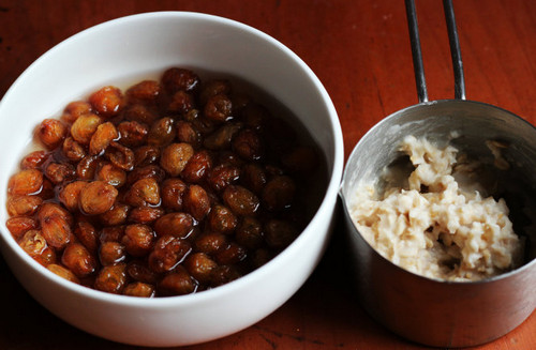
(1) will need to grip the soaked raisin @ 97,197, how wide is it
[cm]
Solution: 1.3 cm
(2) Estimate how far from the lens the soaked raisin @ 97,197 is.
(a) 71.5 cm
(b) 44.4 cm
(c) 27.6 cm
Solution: (b) 44.4 cm
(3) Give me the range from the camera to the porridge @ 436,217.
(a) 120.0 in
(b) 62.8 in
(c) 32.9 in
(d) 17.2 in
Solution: (d) 17.2 in
